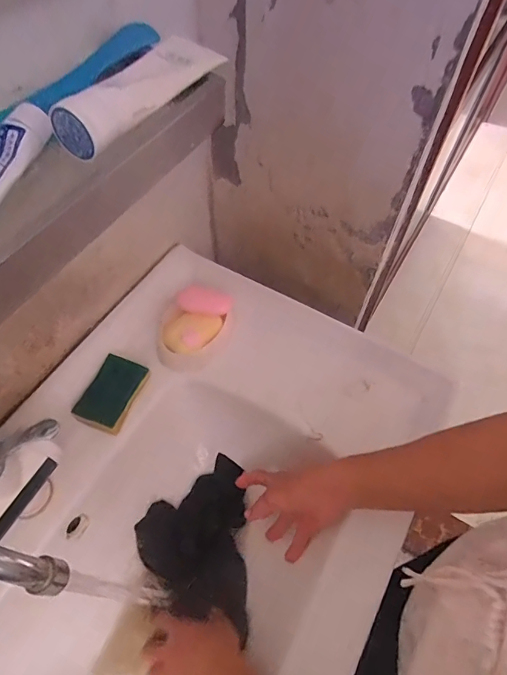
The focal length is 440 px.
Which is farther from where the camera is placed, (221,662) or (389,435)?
(389,435)

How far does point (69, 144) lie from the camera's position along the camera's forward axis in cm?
33.3

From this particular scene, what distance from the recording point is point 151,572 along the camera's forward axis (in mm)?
586

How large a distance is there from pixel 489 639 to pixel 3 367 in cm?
52.1

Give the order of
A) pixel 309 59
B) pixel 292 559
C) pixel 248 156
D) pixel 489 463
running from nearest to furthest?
pixel 489 463
pixel 309 59
pixel 292 559
pixel 248 156

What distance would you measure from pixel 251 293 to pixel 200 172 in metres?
0.278

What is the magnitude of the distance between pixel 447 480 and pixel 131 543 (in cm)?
41.7

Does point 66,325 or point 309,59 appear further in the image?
point 66,325

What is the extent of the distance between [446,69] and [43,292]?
48.1 centimetres

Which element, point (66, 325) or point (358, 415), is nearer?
point (66, 325)

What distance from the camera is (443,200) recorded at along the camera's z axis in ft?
5.915

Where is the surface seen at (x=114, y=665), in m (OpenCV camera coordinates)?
(-0.172, 0.407, 0.547)

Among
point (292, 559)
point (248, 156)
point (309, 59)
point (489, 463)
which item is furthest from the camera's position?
point (248, 156)

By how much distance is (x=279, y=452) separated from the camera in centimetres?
66.2

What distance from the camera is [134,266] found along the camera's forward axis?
64.5cm

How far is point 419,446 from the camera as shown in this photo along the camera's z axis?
1.402 ft

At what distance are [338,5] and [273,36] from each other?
86 millimetres

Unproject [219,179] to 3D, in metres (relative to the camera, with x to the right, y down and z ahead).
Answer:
(-0.052, -0.241, 0.673)

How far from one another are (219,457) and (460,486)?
0.355m

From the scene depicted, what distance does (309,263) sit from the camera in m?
0.716

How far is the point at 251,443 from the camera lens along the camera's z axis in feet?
2.157

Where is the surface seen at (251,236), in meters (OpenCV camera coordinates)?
(-0.003, -0.168, 0.730)

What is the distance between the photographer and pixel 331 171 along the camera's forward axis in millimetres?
578
